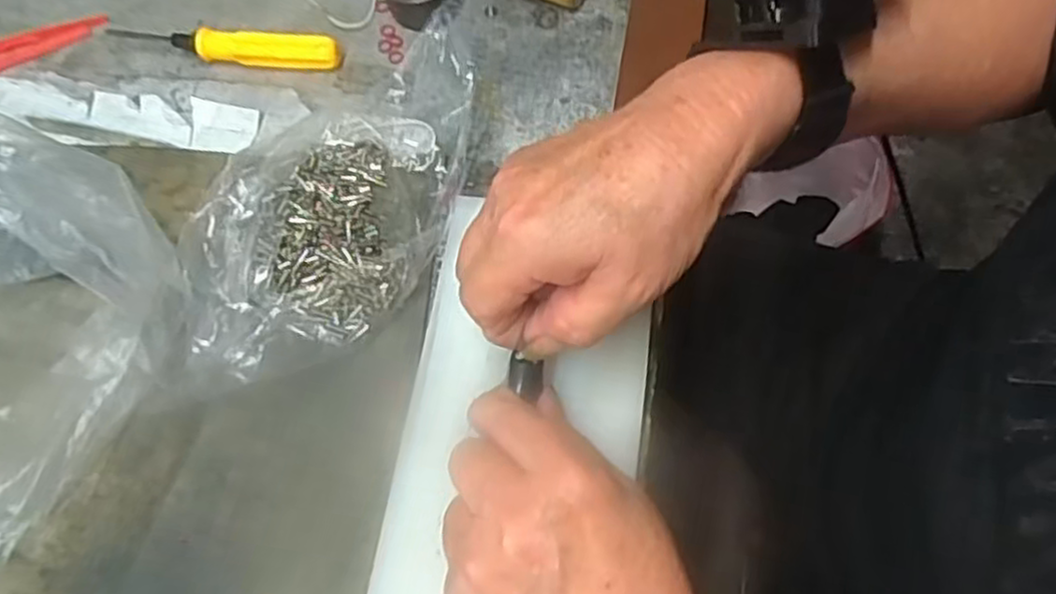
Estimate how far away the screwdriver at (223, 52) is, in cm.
36.7
